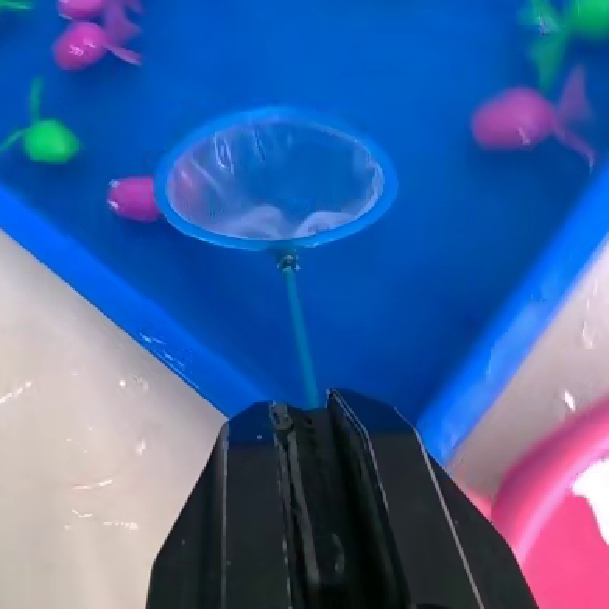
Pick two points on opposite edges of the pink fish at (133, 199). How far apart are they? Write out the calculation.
Actual span ≈ 1.6 cm
Edges: (133, 176), (133, 220)
Apparent span = 220 − 176 = 44 px
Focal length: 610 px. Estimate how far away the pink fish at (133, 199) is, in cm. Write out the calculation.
Distance = focal length × actual span ÷ apparent span = 610 × 1.6 ÷ 44 = 22.2 cm
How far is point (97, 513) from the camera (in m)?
0.23
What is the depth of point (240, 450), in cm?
7.2
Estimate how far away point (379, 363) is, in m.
0.20
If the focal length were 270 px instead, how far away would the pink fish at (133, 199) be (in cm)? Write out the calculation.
Distance = focal length × actual span ÷ apparent span = 270 × 1.6 ÷ 44 = 9.8 cm
